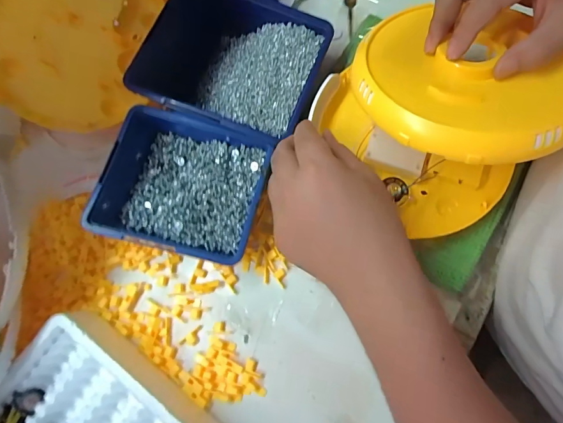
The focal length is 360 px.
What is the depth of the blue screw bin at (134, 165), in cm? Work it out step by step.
Edges: (106, 163), (259, 201)
Real size ≈ 15.3 cm
Apparent size = sqrt((259 - 106)^2 + (201 - 163)^2) = 158 px
Distance = focal length * real size / apparent size = 360 * 15.3 / 158 = 34.9 cm
